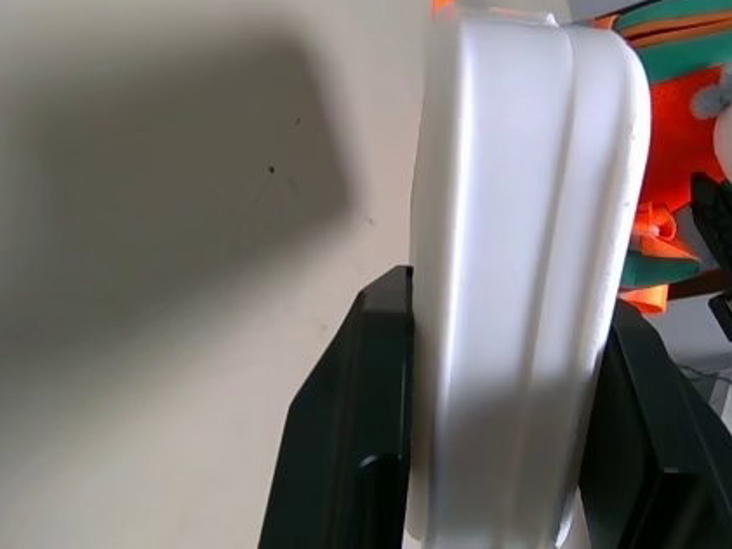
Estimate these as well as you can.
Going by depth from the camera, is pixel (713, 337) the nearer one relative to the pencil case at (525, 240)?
no

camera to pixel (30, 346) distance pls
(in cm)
I'd estimate 19.9 centimetres.

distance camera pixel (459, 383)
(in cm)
It's 10.0 centimetres away.

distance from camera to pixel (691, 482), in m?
Close to 0.079 metres.

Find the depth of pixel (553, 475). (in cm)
About 10.5 centimetres.

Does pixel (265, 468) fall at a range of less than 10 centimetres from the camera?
no

